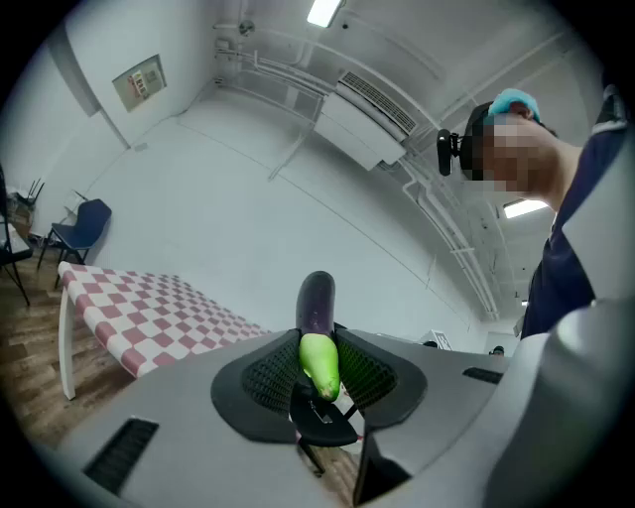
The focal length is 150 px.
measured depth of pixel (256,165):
136.5 cm
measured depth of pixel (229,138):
130.7 cm
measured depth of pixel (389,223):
179.4 cm
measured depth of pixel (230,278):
115.0 cm
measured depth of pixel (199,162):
117.5 cm
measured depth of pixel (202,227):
112.7 cm
